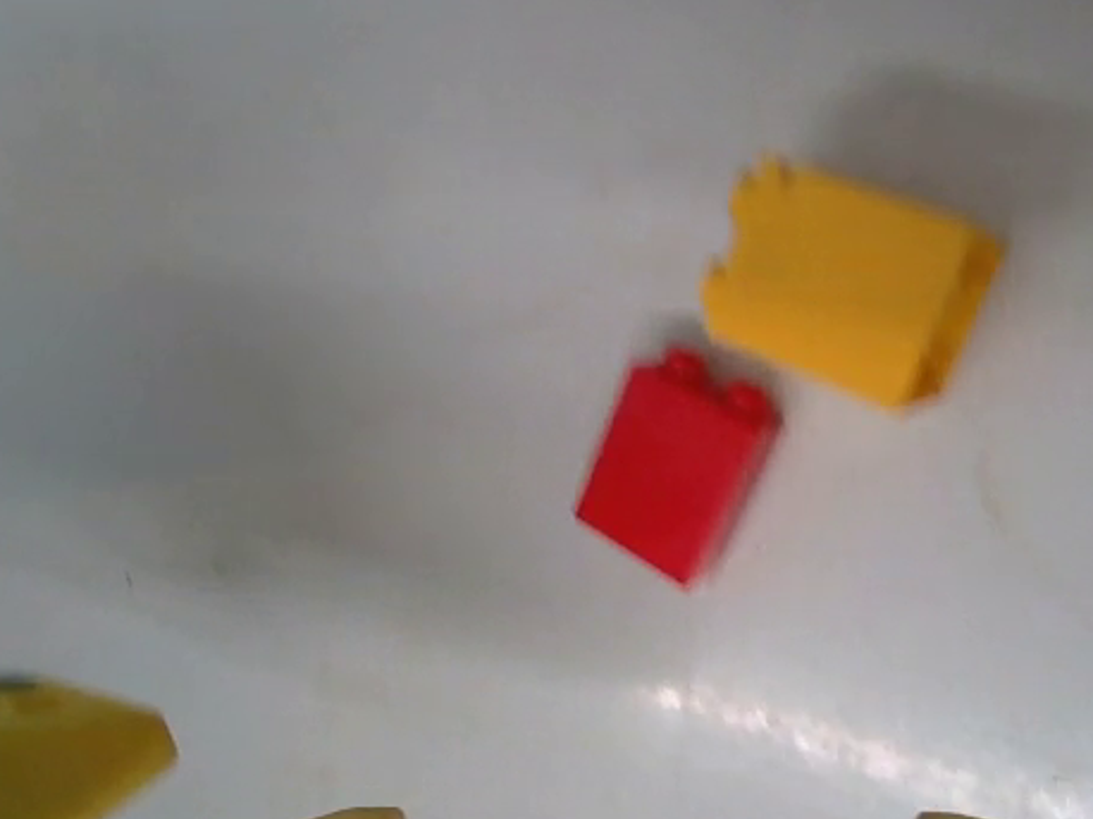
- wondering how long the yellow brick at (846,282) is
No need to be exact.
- around 4 cm
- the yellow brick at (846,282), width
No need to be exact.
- around 3 cm
